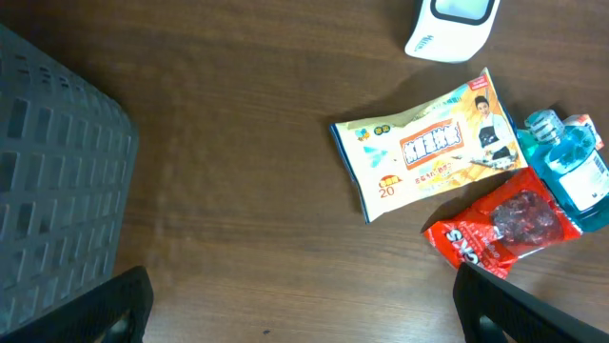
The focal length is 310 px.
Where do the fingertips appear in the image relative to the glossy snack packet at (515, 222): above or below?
below

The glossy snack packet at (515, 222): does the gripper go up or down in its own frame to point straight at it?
down

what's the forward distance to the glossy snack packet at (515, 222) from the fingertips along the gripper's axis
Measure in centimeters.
26

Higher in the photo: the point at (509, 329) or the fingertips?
the fingertips

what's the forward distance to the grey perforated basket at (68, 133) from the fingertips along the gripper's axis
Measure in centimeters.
18

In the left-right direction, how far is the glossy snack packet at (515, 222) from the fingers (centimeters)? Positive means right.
+27

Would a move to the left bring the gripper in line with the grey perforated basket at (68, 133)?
yes

